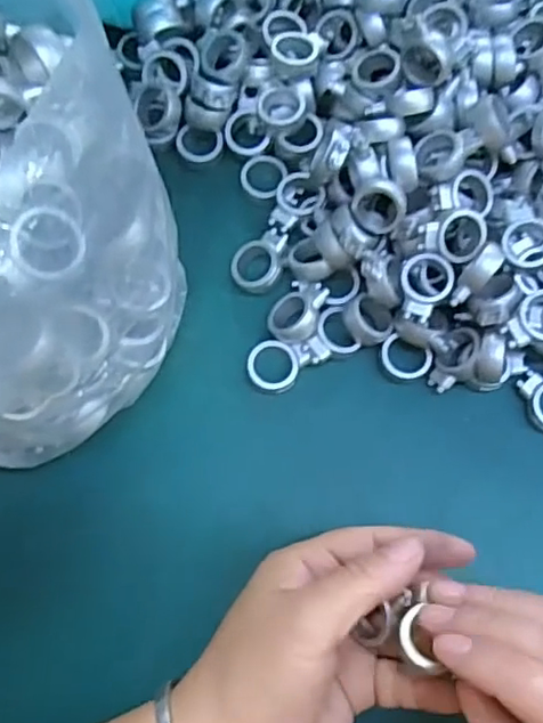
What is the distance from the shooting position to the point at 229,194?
0.373 meters

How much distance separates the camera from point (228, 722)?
222 millimetres

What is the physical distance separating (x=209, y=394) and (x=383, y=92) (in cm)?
17.8

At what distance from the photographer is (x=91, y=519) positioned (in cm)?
32.3

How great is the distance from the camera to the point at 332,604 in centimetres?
23.5

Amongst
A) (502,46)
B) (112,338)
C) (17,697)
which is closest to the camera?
(112,338)

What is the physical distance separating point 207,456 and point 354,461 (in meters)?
0.073

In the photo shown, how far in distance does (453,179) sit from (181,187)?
0.495 feet

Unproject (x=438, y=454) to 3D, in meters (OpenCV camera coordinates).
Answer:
(0.084, 0.047, 0.327)

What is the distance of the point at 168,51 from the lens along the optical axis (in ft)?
1.217

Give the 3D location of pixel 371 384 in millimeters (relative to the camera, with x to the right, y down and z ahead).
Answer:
(51, 12, 338)

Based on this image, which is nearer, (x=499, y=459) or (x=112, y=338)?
(x=112, y=338)

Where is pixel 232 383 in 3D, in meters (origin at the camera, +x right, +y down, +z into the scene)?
(-0.020, 0.012, 0.337)

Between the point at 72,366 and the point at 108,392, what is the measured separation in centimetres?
4.9

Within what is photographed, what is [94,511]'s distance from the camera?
324mm

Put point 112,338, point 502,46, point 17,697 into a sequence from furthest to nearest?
point 502,46 > point 17,697 > point 112,338

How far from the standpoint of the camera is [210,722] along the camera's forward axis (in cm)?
22.5

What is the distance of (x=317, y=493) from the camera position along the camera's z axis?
12.76 inches

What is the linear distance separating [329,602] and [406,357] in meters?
0.142

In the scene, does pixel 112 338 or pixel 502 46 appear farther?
pixel 502 46

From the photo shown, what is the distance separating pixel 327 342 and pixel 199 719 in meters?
0.179

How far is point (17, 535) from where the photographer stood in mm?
321
